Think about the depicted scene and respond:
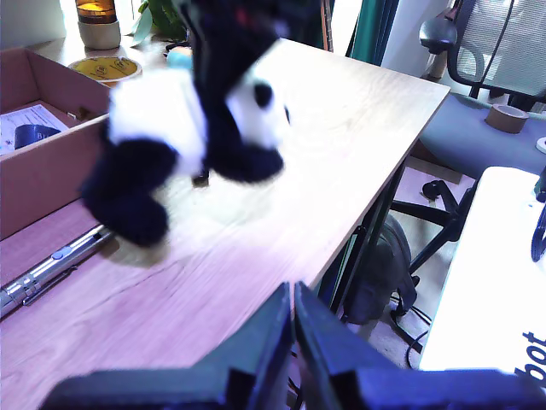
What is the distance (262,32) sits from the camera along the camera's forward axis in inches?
9.91

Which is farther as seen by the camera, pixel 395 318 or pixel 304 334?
pixel 395 318

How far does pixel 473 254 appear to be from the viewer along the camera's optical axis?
1.258 ft

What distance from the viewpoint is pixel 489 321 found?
1.049 ft

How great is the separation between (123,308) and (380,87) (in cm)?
55.5

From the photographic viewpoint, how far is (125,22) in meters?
0.75

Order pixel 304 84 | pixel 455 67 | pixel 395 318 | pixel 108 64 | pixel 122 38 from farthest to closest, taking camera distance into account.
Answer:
pixel 455 67, pixel 395 318, pixel 122 38, pixel 304 84, pixel 108 64

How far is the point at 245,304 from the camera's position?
29.6cm

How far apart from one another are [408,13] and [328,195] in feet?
4.53

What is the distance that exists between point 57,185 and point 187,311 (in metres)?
0.17

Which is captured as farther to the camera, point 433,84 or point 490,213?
point 433,84

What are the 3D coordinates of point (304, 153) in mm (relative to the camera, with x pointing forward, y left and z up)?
(474, -26, 73)

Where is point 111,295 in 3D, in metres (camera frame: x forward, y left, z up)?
(0.288, 0.127, -0.062)

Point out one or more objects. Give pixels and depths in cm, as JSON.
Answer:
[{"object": "panda", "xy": [163, 112], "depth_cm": 27.0}, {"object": "box", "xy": [43, 171], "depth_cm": 32.1}]

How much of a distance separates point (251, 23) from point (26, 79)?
371mm

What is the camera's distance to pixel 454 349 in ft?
0.98

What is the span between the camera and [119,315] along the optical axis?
277 millimetres

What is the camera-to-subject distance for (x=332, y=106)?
586mm
